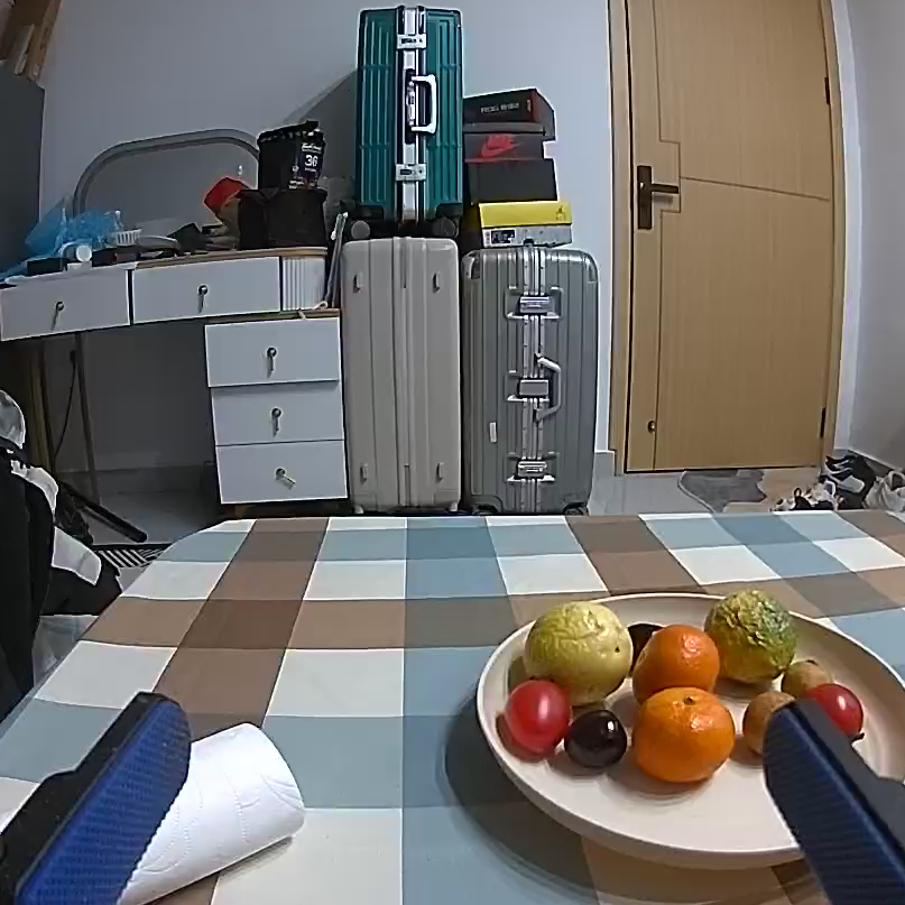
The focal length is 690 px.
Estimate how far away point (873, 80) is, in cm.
226.9
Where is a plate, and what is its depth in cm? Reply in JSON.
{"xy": [727, 820], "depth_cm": 25.8}
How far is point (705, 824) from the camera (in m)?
0.257
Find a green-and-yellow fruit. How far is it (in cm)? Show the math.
Location: (578, 647)
Edges: (536, 620), (623, 678)
Span in pixels = √((623 − 536)² + (678 − 620)²) = 105 px
Actual span ≈ 5.3 cm
Distance = focal length × actual span / span in pixels = 690 × 5.3 / 105 = 34.8 cm
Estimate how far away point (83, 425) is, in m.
2.070
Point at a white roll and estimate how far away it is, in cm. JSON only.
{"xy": [234, 804], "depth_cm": 22.7}
